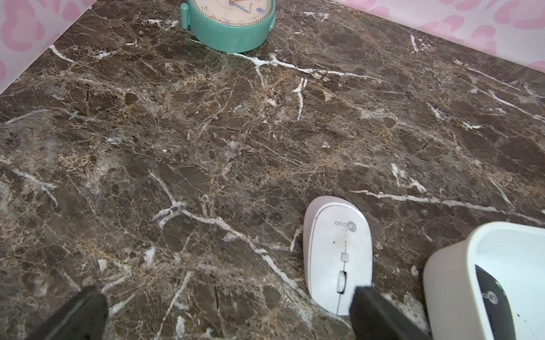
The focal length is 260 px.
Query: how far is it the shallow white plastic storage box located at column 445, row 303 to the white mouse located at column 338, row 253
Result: It's about 8.8cm.
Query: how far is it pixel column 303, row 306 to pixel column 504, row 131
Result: It's about 36.5cm.
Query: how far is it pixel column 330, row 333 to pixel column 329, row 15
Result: It's about 42.3cm.
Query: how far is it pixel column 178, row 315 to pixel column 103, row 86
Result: It's about 24.7cm.
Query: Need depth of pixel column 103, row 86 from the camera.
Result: That's 27.8cm.
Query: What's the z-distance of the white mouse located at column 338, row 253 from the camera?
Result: Somewhere near 24.3cm.
